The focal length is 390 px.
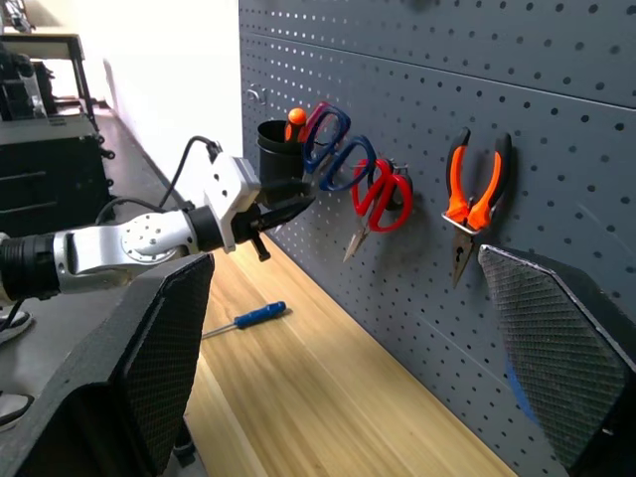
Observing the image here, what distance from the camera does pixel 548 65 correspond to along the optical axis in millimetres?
314

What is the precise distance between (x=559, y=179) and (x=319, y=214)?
0.391 meters

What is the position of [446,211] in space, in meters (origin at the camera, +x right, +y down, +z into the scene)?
(0.133, -0.026, 0.394)

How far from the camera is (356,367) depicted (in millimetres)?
555

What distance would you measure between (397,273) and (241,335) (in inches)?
9.96

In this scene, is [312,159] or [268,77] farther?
[268,77]

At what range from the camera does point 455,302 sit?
46.4 cm

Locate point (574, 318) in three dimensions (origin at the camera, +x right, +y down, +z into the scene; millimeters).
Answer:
(47, 15, 70)

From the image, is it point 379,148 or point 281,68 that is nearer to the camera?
point 379,148

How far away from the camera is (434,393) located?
540 mm

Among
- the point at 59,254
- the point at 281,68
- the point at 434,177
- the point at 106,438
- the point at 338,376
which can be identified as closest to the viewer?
the point at 106,438

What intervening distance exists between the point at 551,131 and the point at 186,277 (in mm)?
343

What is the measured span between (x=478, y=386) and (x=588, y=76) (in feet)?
1.163

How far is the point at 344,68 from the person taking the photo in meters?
0.516

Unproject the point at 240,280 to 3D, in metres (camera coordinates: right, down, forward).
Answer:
(-0.133, 0.080, 0.705)

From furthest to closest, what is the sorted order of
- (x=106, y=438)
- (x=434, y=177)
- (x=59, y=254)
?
(x=434, y=177) > (x=59, y=254) > (x=106, y=438)

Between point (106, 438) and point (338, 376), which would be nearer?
point (106, 438)

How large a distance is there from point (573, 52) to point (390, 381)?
427mm

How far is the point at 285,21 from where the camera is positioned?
60.1 centimetres

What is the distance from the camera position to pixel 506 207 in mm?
373

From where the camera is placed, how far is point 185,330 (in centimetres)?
8.2

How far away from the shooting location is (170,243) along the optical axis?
38.2 cm

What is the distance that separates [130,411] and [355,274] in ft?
1.886
